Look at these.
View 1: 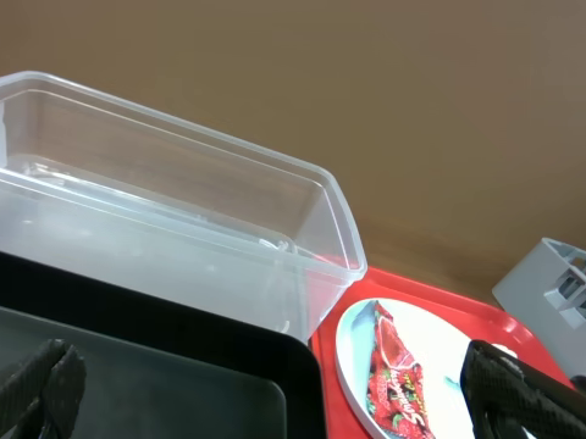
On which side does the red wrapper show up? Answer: Right.
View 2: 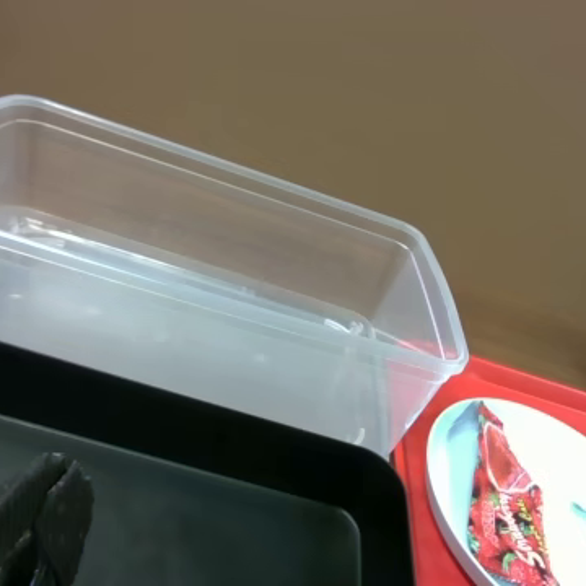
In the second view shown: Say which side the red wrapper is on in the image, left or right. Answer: Right.
